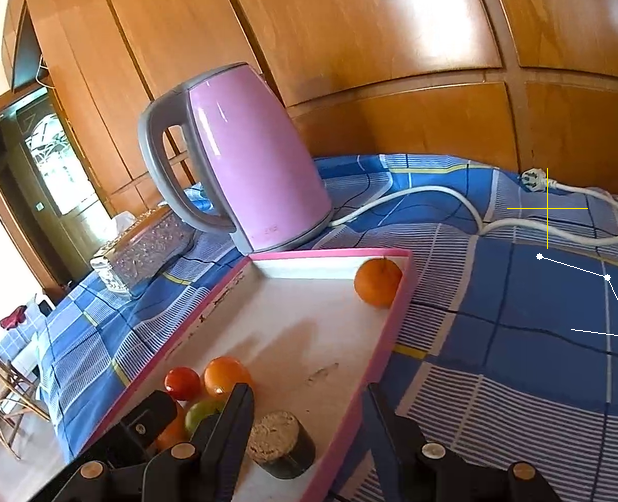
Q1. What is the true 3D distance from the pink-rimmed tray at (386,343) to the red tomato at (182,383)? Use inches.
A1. 6.1

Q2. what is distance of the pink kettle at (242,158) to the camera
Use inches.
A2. 13.5

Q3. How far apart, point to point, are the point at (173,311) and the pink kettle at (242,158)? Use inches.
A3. 8.4

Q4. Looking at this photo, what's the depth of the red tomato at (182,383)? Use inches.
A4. 8.5

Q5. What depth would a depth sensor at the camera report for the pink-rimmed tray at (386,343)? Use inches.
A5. 7.5

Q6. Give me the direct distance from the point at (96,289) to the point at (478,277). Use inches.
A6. 30.4

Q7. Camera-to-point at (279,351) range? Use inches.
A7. 9.5

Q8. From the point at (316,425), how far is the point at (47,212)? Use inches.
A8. 172.0

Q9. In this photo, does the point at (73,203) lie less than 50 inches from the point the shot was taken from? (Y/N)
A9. N

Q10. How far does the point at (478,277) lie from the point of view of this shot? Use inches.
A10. 9.4

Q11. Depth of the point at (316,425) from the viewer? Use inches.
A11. 6.8

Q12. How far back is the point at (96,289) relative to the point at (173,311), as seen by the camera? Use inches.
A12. 10.1

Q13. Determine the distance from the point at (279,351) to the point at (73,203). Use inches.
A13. 170.6

